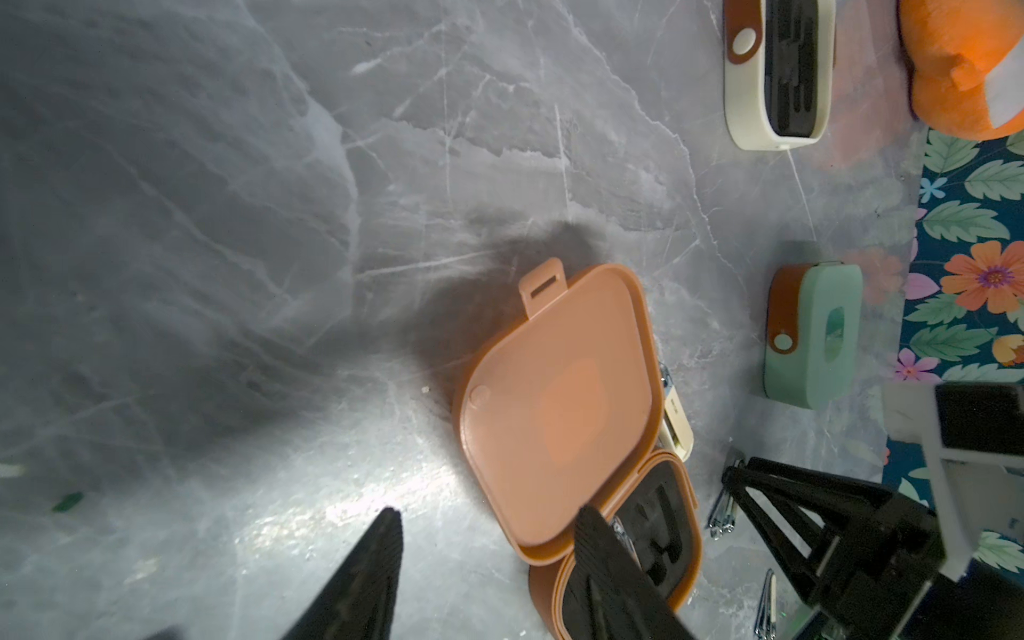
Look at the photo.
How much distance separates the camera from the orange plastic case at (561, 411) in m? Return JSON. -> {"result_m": 0.155}
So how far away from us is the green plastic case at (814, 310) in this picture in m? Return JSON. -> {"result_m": 0.267}
